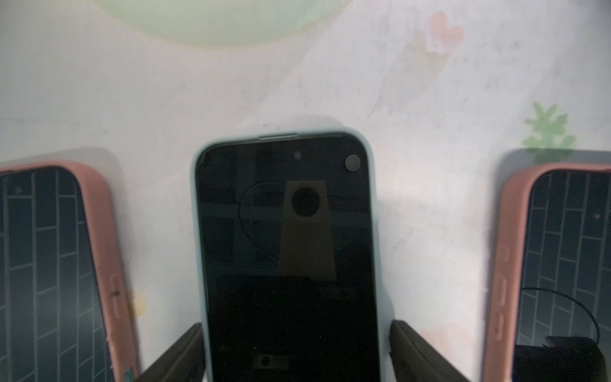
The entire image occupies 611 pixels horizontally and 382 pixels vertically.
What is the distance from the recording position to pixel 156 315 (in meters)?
0.095

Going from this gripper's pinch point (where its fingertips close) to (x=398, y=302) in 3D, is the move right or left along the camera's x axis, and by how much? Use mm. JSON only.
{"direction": "right", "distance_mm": 44}

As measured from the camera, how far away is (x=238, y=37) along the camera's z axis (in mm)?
91

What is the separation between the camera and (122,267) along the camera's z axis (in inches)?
3.76

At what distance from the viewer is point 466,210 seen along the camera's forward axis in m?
0.091

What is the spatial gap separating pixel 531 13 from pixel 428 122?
0.191ft

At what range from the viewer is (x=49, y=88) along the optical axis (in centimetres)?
9.3

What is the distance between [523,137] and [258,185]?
0.114m

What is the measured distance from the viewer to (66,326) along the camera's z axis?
9.1 cm

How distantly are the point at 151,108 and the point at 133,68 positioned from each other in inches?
0.70

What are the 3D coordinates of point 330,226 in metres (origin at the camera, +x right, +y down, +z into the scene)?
(0.013, 0.008, 0.086)

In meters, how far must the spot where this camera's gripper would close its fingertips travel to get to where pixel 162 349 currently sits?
0.062

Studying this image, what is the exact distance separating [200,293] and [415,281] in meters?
0.090

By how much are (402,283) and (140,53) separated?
5.74 inches

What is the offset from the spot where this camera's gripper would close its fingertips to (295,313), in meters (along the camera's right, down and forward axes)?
(-0.001, -0.010, -0.009)

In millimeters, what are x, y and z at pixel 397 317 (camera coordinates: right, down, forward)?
(43, 46, 93)

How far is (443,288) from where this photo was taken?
9.2cm

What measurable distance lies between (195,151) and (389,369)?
0.122 m

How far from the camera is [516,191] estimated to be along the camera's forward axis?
0.087m

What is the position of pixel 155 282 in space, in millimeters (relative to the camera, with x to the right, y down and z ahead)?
(-64, 32, 95)

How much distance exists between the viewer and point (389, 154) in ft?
0.301
